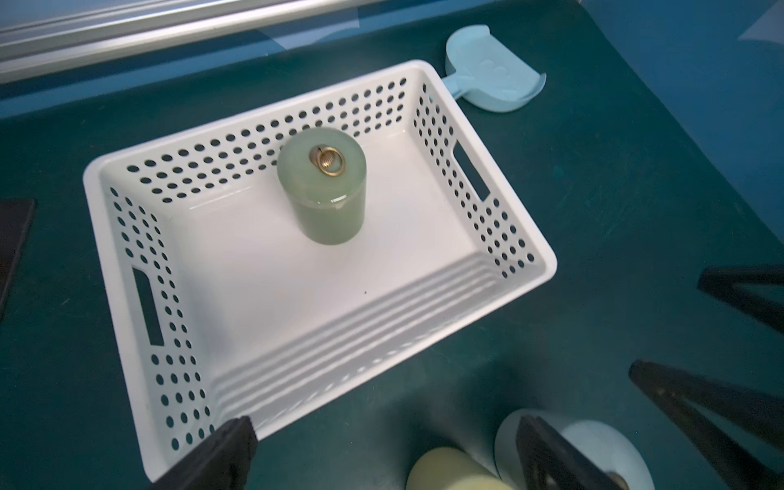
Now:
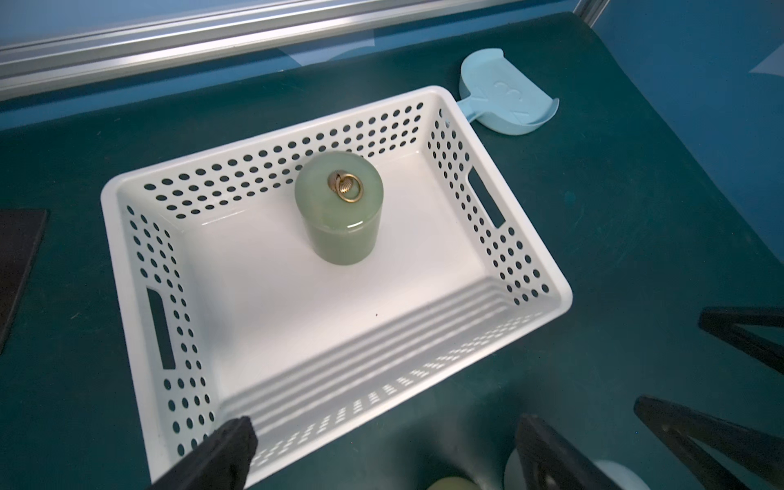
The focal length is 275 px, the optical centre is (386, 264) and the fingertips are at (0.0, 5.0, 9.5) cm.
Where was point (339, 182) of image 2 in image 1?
[320, 156]
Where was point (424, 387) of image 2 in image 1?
[408, 354]
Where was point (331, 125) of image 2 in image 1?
[313, 102]
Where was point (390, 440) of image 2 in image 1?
[381, 413]
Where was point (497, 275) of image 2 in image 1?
[485, 250]
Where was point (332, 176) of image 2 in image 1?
[313, 150]
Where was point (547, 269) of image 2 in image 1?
[531, 238]
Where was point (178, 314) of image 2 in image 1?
[166, 294]
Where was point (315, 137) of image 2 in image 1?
[297, 115]
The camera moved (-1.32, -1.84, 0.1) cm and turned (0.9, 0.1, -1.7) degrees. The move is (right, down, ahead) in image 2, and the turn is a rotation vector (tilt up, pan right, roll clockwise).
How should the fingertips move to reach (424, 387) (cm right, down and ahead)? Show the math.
Match in image 1: (408, 354)
Lens distortion: small, but non-square pixels can throw off triangulation
Depth ≈ 20.6 cm
Right of the camera ≈ 2.8 cm
Down from the camera ≈ 8.5 cm
Offset = (right, down, depth) − fingertips = (2.8, 8.5, 20.6) − (0.0, 5.0, 9.5) = (2.8, 3.5, 11.1) cm
Between the fingers? no
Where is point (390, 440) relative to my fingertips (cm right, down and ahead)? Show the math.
Match in image 1: (381, 413)
Lens distortion: small, but non-square pixels can throw off triangulation
Depth ≈ 26.4 cm
Right of the camera ≈ 0.4 cm
Down from the camera ≈ 15.7 cm
Offset = (right, down, depth) − fingertips = (0.4, 15.7, 26.4) − (0.0, 5.0, 9.5) = (0.4, 10.7, 16.9) cm
Between the fingers? no
